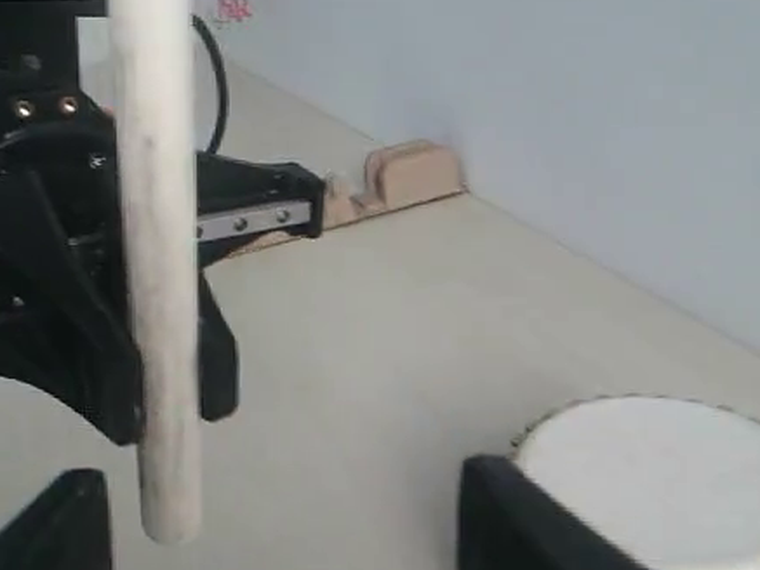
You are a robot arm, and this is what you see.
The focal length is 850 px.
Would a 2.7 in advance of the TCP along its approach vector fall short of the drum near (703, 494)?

Yep

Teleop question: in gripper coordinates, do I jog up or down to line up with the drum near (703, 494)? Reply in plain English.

You'd move down.

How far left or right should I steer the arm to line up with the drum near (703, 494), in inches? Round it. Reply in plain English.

Should be 6 in right.

